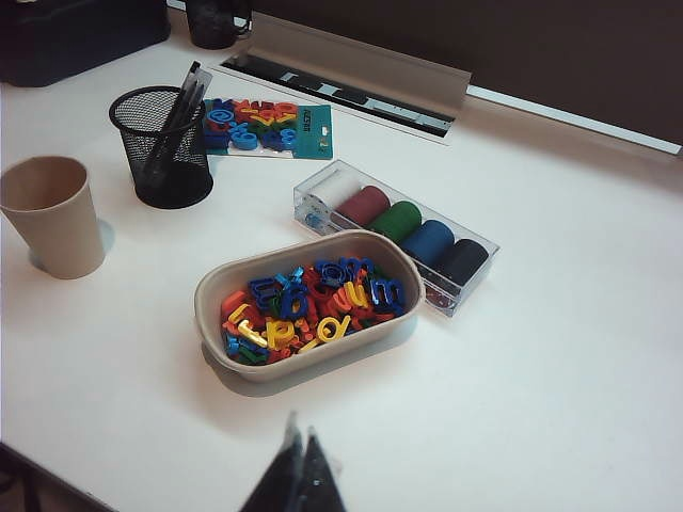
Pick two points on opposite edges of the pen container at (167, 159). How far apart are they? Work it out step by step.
Actual size ≈ 12.7 cm
Edges: (149, 87), (188, 205)
Size in pixels = √((188 − 149)² + (205 − 87)²) = 124 px
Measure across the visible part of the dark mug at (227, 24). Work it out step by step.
Actual size ≈ 10.6 cm
Edges: (188, 24), (250, 24)
Size in pixels = 250 − 188 = 62 px
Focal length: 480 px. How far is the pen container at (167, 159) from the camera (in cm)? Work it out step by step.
Distance = focal length × actual size ÷ size in pixels = 480 × 12.7 ÷ 124 = 49.2 cm
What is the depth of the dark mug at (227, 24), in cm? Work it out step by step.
Distance = focal length × actual size ÷ size in pixels = 480 × 10.6 ÷ 62 = 82.1 cm
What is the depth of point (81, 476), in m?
0.336
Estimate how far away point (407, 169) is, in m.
0.618
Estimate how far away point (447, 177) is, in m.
0.612
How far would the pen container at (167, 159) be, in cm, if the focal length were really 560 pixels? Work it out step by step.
Distance = focal length × actual size ÷ size in pixels = 560 × 12.7 ÷ 124 = 57.4 cm
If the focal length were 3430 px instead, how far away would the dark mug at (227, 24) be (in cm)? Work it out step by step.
Distance = focal length × actual size ÷ size in pixels = 3430 × 10.6 ÷ 62 = 586.4 cm
